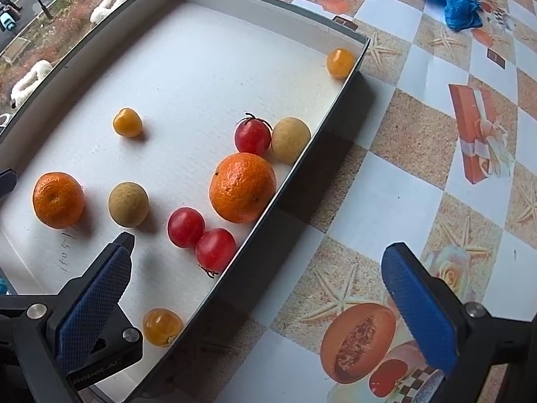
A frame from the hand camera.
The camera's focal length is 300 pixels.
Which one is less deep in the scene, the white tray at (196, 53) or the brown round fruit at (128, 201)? The brown round fruit
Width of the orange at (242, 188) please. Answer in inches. 1.3 inches
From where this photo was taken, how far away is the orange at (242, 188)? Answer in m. 0.150 meters
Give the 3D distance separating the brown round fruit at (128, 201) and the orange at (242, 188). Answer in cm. 6.9 centimeters
